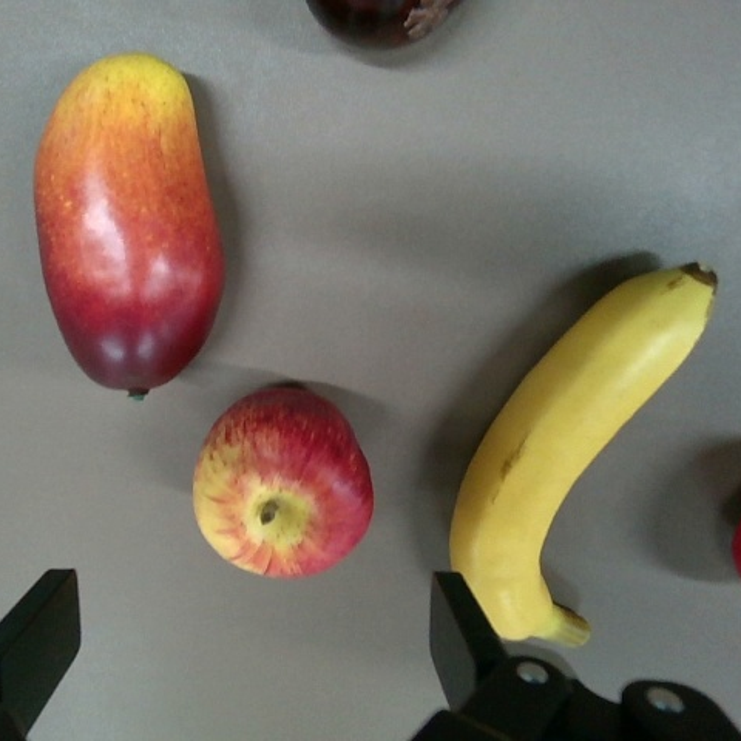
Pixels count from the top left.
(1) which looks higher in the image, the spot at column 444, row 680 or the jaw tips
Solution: The jaw tips.
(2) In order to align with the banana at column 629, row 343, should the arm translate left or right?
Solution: Right.
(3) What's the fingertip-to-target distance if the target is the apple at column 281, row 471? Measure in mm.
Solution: 62 mm.
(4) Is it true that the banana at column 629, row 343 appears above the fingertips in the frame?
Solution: Yes.
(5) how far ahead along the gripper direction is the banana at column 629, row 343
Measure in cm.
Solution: 6.3 cm.
